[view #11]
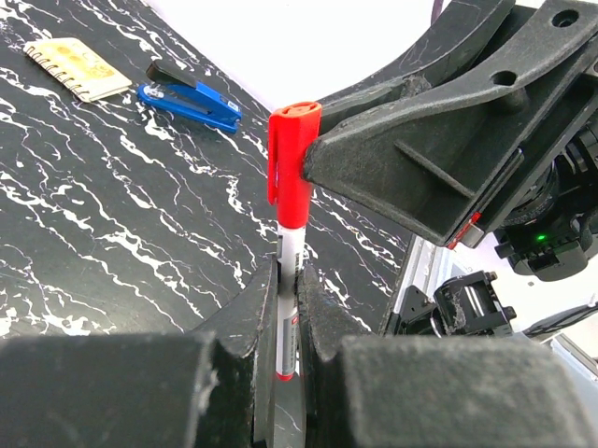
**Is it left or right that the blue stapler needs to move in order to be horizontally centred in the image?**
Right.

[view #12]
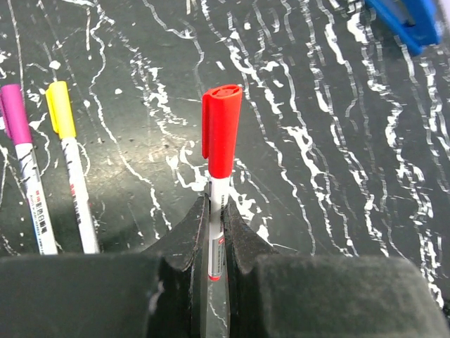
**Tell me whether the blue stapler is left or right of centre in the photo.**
Right.

